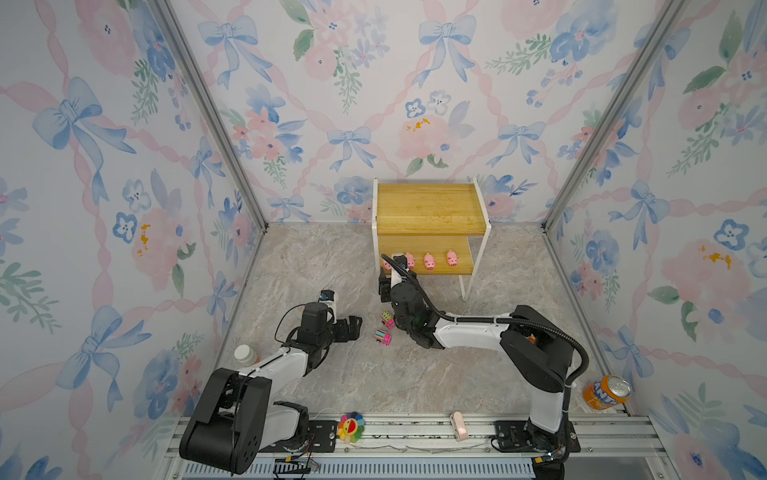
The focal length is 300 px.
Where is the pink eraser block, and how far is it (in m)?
(463, 434), 0.741 m
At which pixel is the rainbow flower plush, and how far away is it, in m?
(351, 426), 0.763 m
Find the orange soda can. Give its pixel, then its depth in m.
(610, 391), 0.722 m
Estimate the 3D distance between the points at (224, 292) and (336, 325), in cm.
44.5
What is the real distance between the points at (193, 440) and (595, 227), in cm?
118.5
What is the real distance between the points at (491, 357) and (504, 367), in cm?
4.2
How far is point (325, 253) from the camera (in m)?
1.139
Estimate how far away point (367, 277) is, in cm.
106.4
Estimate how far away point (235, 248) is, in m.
1.068
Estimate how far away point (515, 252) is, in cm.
113.9
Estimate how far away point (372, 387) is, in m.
0.837
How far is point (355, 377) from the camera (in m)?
0.855
